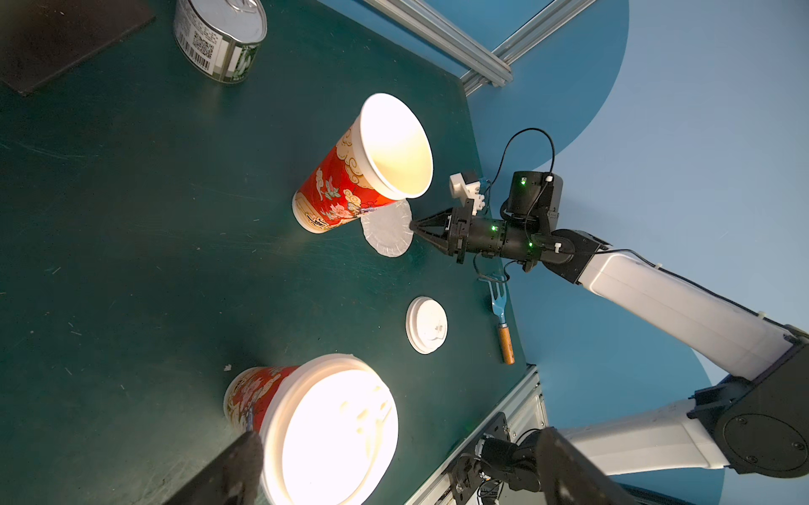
If a wipe transition reveals the image starting from the left edge, is the gripper revealed after or before the grey can located at (220, 28)?
after
If I put my fingers on the right side of the white lid located at (425, 323), from the camera's view, are they between the white lid located at (425, 323) and the grey can located at (220, 28)?
no
Should someone who says the white lid located at (425, 323) appears right of the gripper in the wrist camera view be corrected?
no
